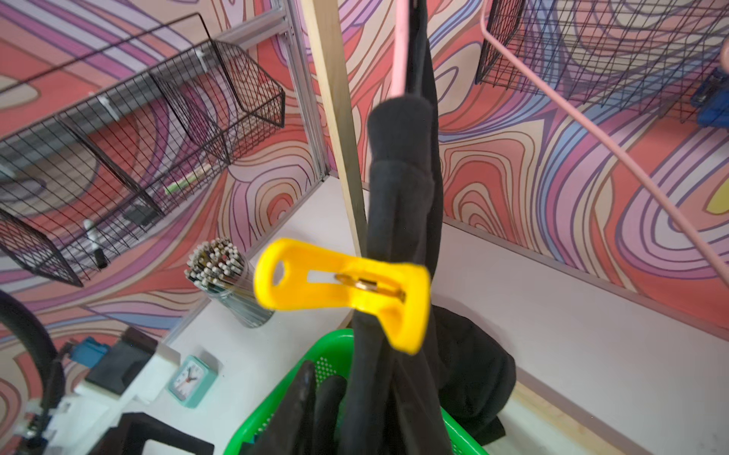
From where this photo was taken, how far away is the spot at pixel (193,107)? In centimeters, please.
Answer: 44.6 cm
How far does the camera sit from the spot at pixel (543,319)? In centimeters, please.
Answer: 47.0 cm
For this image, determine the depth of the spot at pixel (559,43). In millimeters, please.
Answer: 342 mm
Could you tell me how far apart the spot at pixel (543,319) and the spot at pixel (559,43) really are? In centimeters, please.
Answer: 41.7 cm
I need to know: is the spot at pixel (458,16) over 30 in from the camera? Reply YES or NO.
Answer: NO
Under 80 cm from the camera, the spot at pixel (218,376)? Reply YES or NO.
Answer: YES
